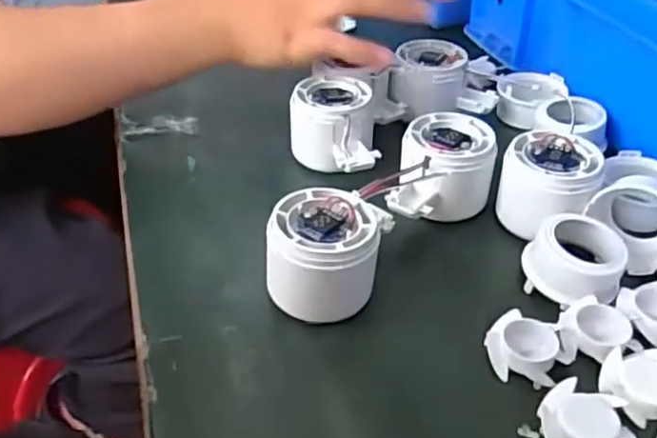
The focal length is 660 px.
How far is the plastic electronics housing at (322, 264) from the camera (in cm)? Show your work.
Opposite edges: (323, 187), (323, 324)
Actual size ≈ 7.3 cm
Apparent size = 324 − 187 = 137 px
Depth = focal length × actual size ÷ apparent size = 660 × 7.3 ÷ 137 = 35.2 cm
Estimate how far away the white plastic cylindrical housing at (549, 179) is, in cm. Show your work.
Opposite edges: (531, 130), (530, 240)
Actual size ≈ 6.8 cm
Apparent size = √((531 − 530)² + (240 − 130)²) = 110 px
Depth = focal length × actual size ÷ apparent size = 660 × 6.8 ÷ 110 = 40.8 cm
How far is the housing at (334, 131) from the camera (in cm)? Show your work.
Opposite edges: (333, 78), (333, 174)
Actual size ≈ 6.7 cm
Apparent size = 174 − 78 = 96 px
Depth = focal length × actual size ÷ apparent size = 660 × 6.7 ÷ 96 = 46.1 cm
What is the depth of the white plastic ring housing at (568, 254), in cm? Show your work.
Opposite edges: (521, 259), (627, 259)
Actual size ≈ 6.0 cm
Apparent size = 627 − 521 = 106 px
Depth = focal length × actual size ÷ apparent size = 660 × 6.0 ÷ 106 = 37.4 cm
